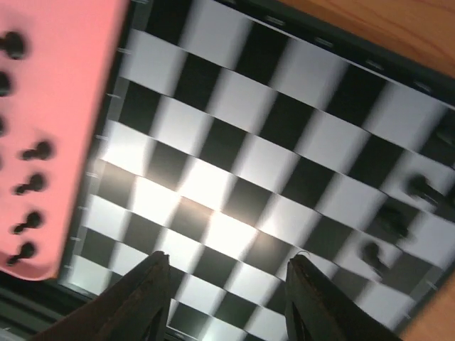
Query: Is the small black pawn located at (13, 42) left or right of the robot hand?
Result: left
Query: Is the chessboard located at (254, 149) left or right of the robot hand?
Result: right
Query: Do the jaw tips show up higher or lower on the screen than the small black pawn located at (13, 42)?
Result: lower
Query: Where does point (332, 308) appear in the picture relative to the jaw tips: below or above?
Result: below
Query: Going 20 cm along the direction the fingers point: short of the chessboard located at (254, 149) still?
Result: no
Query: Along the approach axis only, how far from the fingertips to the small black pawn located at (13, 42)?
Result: 5.7 in
